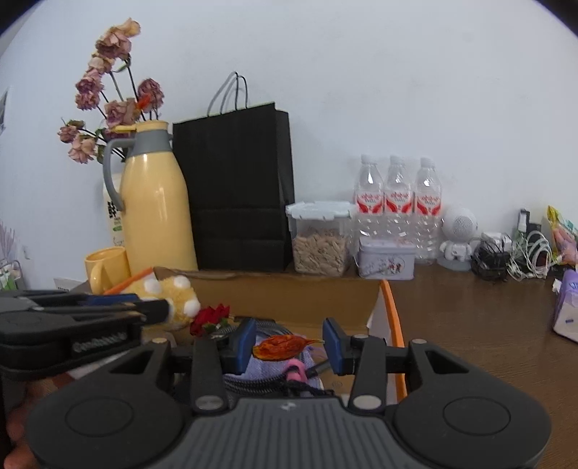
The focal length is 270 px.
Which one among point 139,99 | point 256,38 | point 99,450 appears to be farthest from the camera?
point 256,38

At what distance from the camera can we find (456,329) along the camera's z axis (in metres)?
0.302

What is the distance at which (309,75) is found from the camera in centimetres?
49.6

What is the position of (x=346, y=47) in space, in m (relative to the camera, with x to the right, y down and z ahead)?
(0.127, -0.476, 0.452)

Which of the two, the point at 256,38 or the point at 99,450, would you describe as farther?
the point at 256,38

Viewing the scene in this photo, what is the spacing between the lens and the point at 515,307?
1.061 ft

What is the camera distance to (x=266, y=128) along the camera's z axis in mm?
449

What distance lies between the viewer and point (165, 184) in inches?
16.52

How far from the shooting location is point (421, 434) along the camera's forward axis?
0.139ft

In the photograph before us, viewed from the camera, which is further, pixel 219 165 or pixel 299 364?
pixel 219 165

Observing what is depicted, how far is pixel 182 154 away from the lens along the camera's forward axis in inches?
20.51

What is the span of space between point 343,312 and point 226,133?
0.401m

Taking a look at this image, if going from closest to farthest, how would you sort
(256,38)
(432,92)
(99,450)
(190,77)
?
(99,450) → (432,92) → (256,38) → (190,77)

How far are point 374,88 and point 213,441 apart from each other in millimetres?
628

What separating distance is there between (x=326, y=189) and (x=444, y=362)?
539mm

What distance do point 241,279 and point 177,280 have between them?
87 millimetres

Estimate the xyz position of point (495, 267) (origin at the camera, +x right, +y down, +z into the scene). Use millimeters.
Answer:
(437, 15, 450)

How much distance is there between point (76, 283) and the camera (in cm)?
90.6

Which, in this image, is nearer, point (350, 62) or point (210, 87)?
point (350, 62)

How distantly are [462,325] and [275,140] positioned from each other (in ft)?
1.404

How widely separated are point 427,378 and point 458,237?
535 millimetres

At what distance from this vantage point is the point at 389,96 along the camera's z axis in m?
0.474

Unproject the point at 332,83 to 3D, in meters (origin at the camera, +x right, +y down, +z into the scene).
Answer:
(0.094, -0.388, 0.493)
